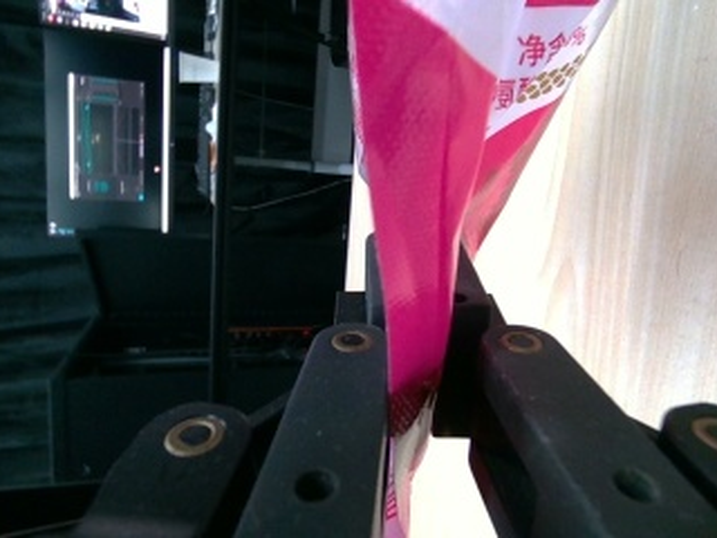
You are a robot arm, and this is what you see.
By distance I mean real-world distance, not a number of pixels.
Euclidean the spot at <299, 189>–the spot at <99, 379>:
3.3 ft.
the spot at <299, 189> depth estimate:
6.6 ft.
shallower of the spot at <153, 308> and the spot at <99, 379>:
The spot at <99, 379>.
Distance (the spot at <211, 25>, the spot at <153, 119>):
1.3 ft.
